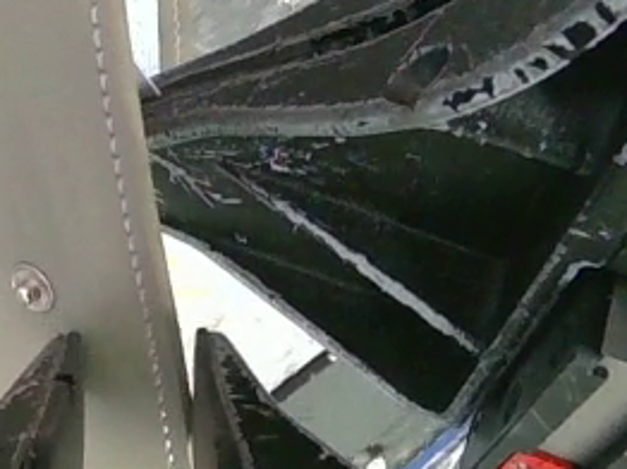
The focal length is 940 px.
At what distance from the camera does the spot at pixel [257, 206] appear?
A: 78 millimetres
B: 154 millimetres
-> B: 154 millimetres
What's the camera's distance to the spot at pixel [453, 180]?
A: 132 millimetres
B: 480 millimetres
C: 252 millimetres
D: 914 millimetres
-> A: 132 millimetres
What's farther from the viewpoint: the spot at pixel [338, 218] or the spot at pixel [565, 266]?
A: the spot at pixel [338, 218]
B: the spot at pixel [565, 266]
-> A: the spot at pixel [338, 218]
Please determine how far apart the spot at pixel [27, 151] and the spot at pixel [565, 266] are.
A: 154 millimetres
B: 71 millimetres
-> B: 71 millimetres
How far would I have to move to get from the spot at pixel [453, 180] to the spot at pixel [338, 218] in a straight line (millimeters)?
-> 19 millimetres
